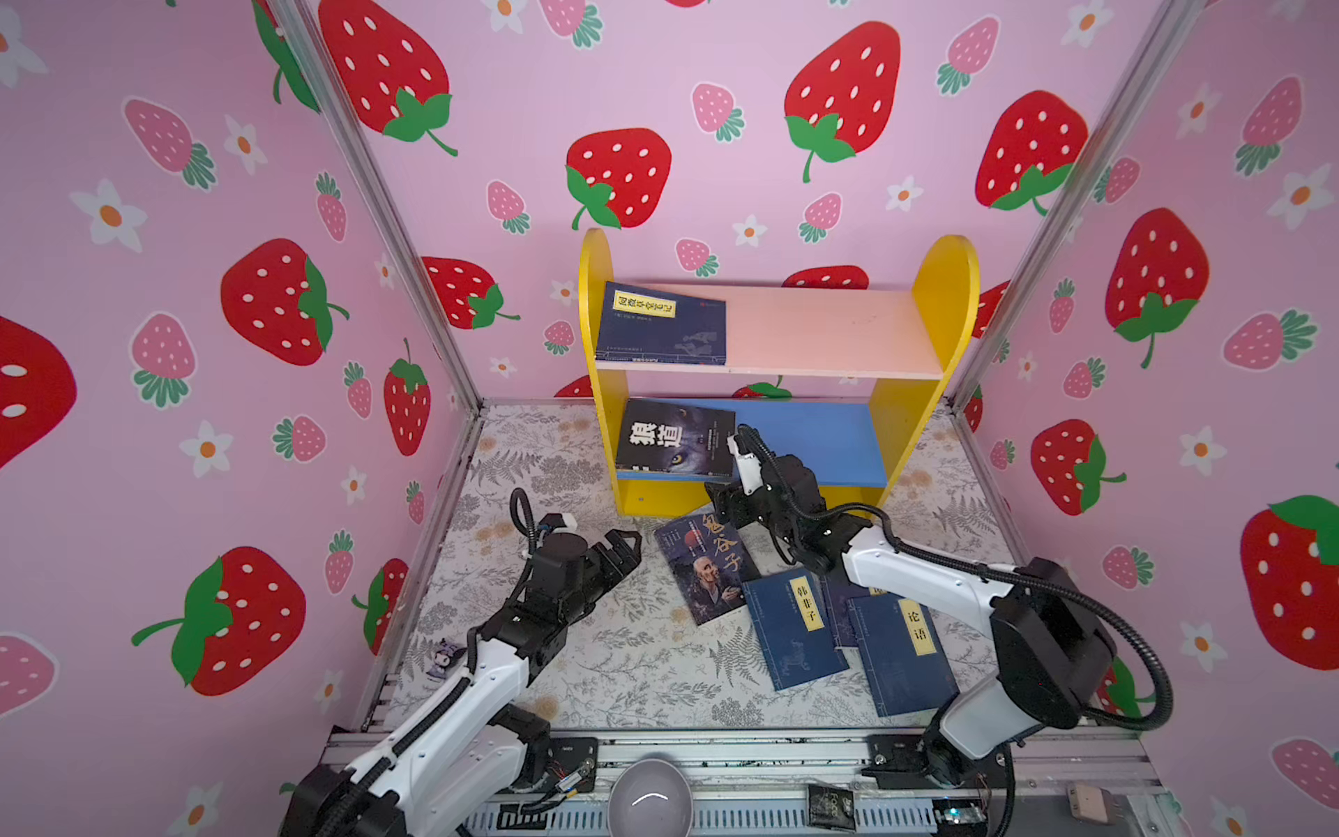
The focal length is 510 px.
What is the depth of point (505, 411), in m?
1.226
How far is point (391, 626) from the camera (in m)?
0.936
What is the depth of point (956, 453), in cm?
115.0
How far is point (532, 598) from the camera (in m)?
0.640
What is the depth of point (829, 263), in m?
1.021
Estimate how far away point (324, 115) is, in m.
0.772
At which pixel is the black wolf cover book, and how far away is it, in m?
(654, 437), 0.941 m
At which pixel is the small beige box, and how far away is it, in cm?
(1088, 803), 70.3 cm
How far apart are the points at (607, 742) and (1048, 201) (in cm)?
119.0
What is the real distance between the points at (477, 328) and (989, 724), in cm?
113.1
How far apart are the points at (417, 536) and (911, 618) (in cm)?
95.6
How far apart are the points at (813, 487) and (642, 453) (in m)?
0.364
